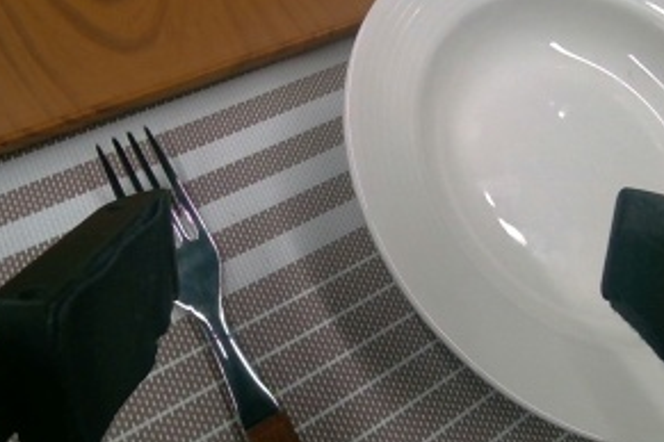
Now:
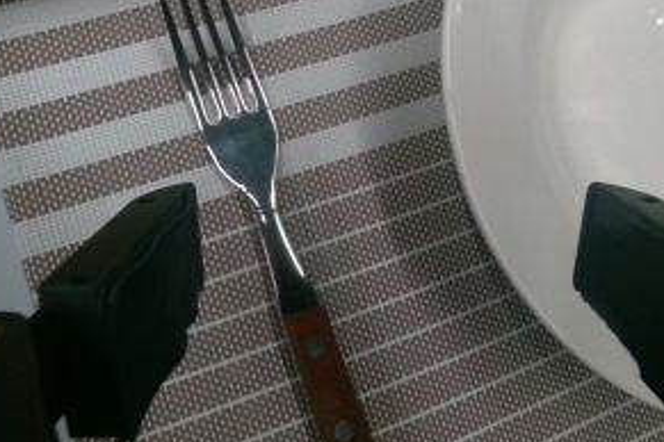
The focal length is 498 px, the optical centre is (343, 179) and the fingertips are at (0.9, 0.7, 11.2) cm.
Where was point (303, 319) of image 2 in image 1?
[265, 428]
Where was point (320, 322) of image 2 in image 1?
[283, 429]
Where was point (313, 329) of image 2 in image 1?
[276, 437]
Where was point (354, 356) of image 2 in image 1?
out of view
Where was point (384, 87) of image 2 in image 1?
[310, 198]
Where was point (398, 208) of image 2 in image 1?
[341, 304]
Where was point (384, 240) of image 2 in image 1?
[333, 337]
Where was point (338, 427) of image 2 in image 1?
out of view
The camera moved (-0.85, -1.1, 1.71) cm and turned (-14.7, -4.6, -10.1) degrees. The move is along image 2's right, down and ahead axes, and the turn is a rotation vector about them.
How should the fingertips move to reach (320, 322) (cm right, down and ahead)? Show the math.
Match in image 1: (283, 429)
Lens distortion: small
Corrected for the turn = (283, 429) rotated by (14.7, 4.6, 10.1) degrees = (298, 274)
Disparity in y = 274 − 322 = -48 px
Pixels from centre = 274 − 179 = 95 px
Depth = (focal length × move down − pixels from centre × move ahead) / disparity = (498 × (-1.1) − 95 × 1.71) / (-48) = (-547.8 − 162.45) / (-48) = -710.25 / (-48) = 14.8 cm
Right of the camera = (x − centre x) × depth / focal length = (320 − 343) × 14.8 / 498 = -0.7 cm
Down from the camera = (y − centre y) × depth / focal length = (322 − 179) × 14.8 / 498 = 4.2 cm
From the fingertips = (right, down, depth) − fingertips = (-0.7, 4.2, 14.8) − (0.9, 0.7, 11.2) = (-1.6, 3.5, 3.6) cm
Is that point where the fingertips would close? no
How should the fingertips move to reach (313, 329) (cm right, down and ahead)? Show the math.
Match in image 1: (276, 437)
Lens distortion: small
Corrected for the turn = (276, 437) rotated by (14.7, 4.6, 10.1) degrees = (291, 280)
Disparity in y = 280 − 329 = -49 px
Pixels from centre = 280 − 179 = 101 px
Depth = (focal length × move down − pixels from centre × move ahead) / disparity = (498 × (-1.1) − 101 × 1.71) / (-49) = (-547.8 − 172.71) / (-49) = -720.51 / (-49) = 14.7 cm
Right of the camera = (x − centre x) × depth / focal length = (313 − 343) × 14.7 / 498 = -0.9 cm
Down from the camera = (y − centre y) × depth / focal length = (329 − 179) × 14.7 / 498 = 4.4 cm
From the fingertips = (right, down, depth) − fingertips = (-0.9, 4.4, 14.7) − (0.9, 0.7, 11.2) = (-1.8, 3.7, 3.5) cm
Is that point where the fingertips would close? no
